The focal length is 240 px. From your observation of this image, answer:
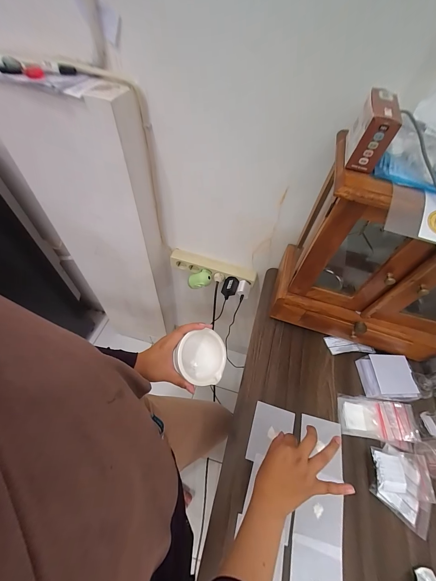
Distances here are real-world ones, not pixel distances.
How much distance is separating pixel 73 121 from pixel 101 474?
1.845ft

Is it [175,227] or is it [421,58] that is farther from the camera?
[175,227]

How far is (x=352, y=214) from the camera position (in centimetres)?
35.1

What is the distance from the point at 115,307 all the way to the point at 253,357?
30.37 inches

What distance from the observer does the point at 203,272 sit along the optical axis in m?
0.793

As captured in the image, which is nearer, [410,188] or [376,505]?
[410,188]

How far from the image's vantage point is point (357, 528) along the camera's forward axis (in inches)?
17.03

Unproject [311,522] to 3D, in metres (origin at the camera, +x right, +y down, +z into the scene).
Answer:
(0.165, 0.409, 0.428)

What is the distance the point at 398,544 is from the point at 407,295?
0.433 m

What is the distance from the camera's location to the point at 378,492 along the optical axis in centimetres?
44.8

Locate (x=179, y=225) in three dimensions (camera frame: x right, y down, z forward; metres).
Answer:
(-0.120, -0.204, 0.760)

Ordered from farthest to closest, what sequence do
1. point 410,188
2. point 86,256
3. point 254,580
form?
point 86,256 > point 410,188 > point 254,580

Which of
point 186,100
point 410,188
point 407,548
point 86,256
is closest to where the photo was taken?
point 410,188

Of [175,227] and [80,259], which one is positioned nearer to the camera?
[175,227]

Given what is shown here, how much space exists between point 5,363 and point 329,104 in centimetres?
53.2

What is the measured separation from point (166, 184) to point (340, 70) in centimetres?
42.3

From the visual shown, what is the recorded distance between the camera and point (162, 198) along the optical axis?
2.237ft

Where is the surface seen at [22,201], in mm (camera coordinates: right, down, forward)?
(-667, -305, 830)

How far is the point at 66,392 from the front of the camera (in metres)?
0.187

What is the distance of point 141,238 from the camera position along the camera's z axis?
732mm

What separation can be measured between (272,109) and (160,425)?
46.8 centimetres

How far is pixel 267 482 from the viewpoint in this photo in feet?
1.148

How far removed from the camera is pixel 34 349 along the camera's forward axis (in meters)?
0.196
